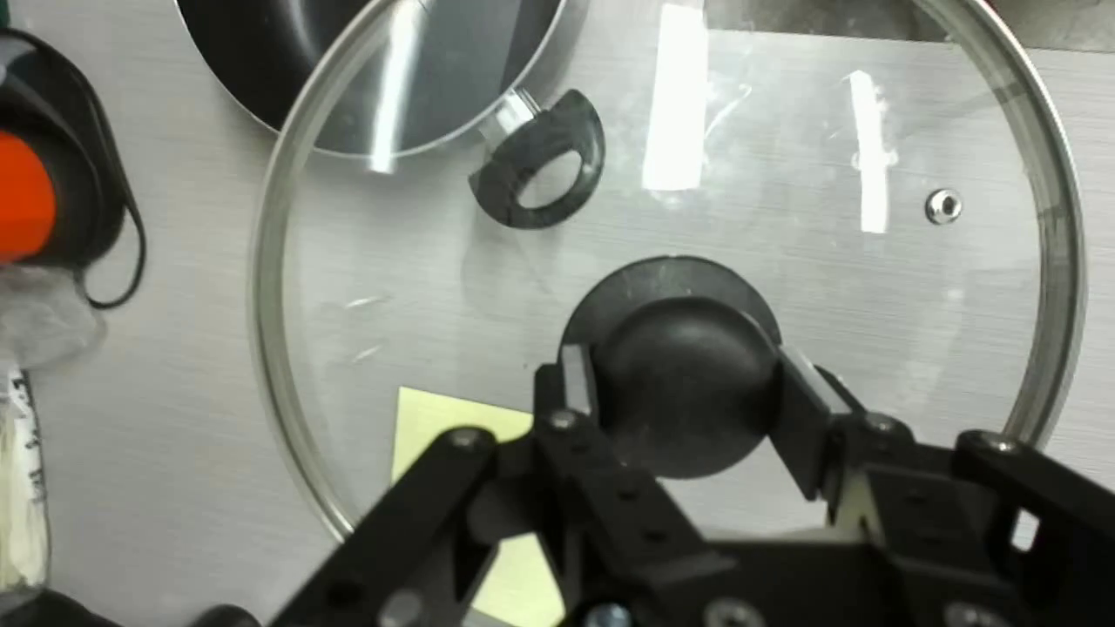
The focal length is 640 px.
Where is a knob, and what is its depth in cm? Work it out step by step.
Pixel: (683, 369)
Opposite edges: (635, 262), (732, 466)
Size in the image = sqrt((732 - 635)^2 + (466 - 262)^2) = 226 px
Real size ≈ 5.8 cm
Distance from the camera = focal length * real size / size in the image = 640 * 5.8 / 226 = 16.4 cm
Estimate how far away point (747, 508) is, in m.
0.457
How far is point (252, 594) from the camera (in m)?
0.590
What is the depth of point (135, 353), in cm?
56.6
